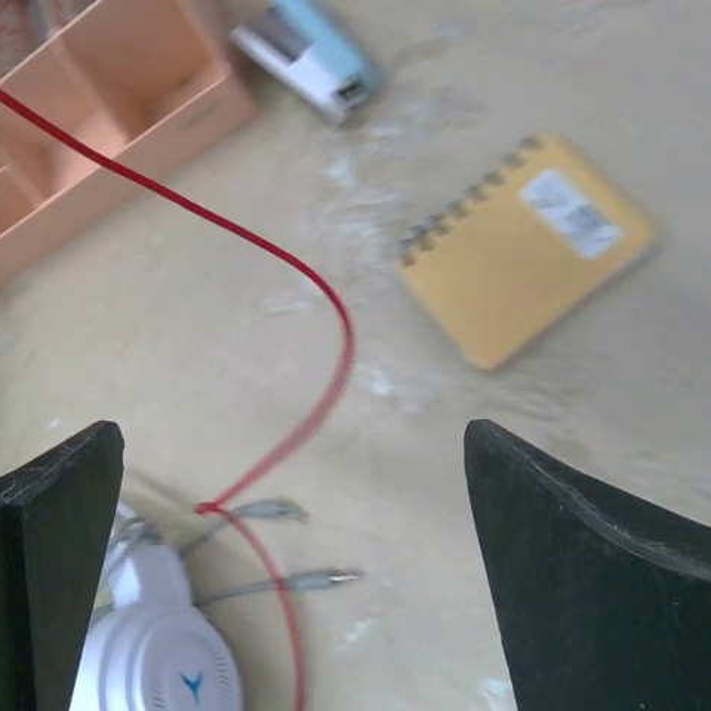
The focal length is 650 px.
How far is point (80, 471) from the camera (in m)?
0.121
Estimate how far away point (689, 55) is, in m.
0.319
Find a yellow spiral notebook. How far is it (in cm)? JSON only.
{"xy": [542, 233], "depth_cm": 32.4}
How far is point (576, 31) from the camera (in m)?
0.346
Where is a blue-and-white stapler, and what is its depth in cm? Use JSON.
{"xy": [294, 40], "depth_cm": 39.8}
